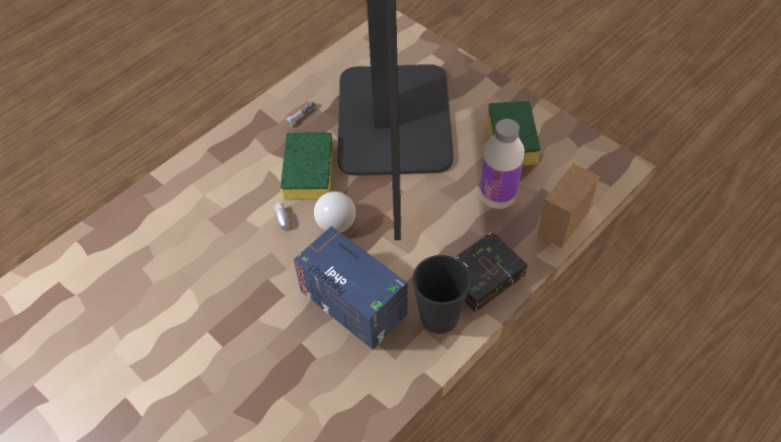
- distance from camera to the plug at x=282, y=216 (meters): 1.082
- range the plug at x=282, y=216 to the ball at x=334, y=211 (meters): 0.084
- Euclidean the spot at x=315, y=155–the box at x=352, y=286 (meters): 0.263
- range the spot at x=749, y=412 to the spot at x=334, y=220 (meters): 1.000
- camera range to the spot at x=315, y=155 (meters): 1.131
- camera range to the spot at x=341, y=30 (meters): 2.229
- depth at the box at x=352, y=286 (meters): 0.944
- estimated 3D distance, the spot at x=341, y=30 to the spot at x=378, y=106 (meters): 1.152
